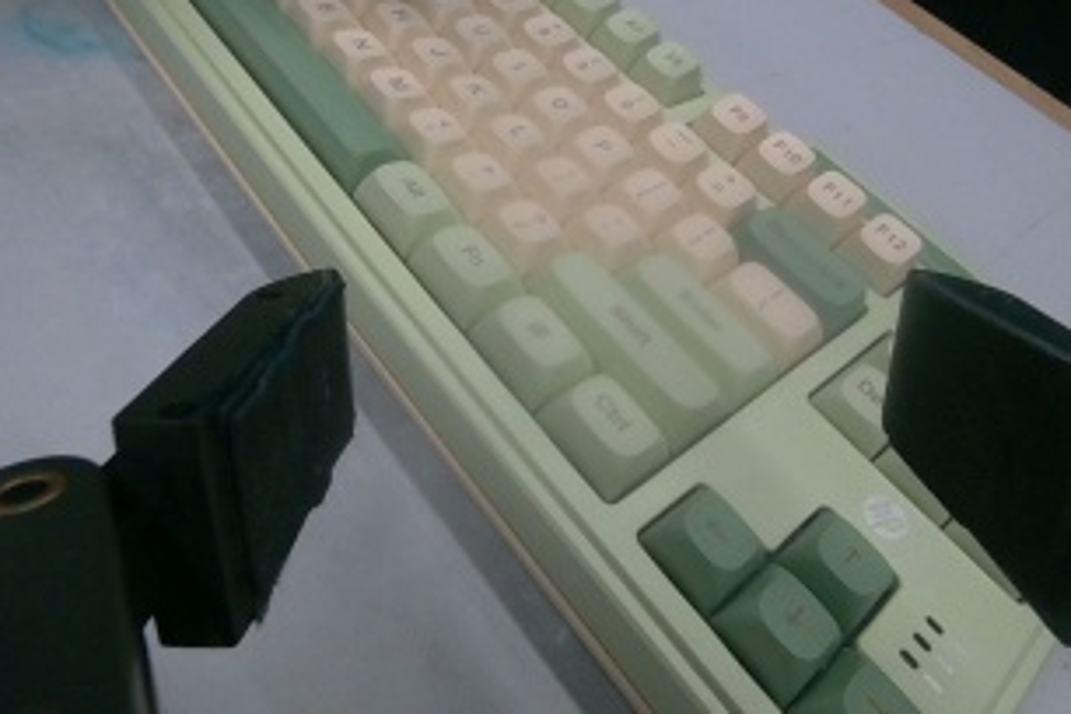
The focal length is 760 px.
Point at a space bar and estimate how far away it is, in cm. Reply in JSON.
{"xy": [330, 117], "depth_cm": 18.6}
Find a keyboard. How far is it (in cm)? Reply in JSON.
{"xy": [624, 264], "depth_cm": 18.1}
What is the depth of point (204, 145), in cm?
20.6
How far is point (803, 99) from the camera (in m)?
0.329
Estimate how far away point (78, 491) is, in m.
0.063
